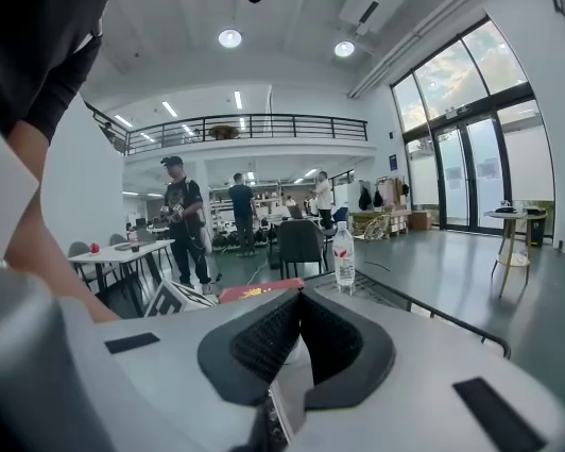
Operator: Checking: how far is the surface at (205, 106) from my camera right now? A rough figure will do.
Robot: I'd estimate 3.86 m.
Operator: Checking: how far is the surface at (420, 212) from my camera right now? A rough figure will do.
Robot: I'd estimate 3.05 m.
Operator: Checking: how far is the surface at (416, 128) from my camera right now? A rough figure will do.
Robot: I'd estimate 2.77 m.
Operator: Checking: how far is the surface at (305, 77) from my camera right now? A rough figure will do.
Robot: I'd estimate 3.52 m.
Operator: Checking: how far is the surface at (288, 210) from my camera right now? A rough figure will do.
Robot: I'd estimate 2.43 m.
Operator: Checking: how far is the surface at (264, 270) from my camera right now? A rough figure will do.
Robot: I'd estimate 2.39 m.
